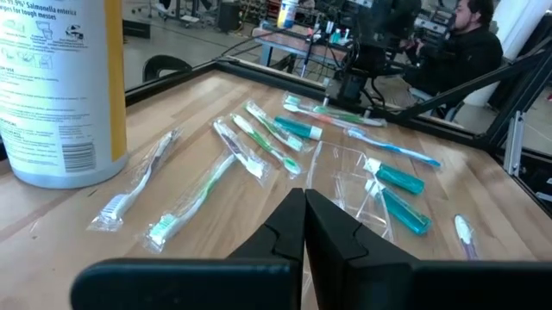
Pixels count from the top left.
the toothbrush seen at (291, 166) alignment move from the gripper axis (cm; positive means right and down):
(0.8, 8.4)
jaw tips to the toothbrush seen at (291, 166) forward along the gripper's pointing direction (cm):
25.1
